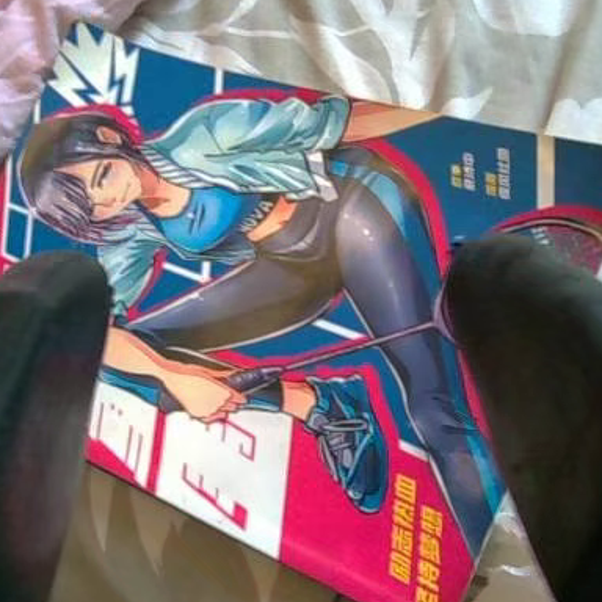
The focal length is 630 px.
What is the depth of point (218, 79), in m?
0.232
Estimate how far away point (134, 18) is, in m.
0.258
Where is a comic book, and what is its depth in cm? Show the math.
Location: (273, 228)
Endpoints: (172, 503), (370, 102)
Size in the image = √((370 − 172)² + (503 − 102)²) = 447 px
Physical size ≈ 14.7 cm
Distance = focal length × physical size / size in the image = 630 × 14.7 / 447 = 20.7 cm
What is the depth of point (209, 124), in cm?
22.8
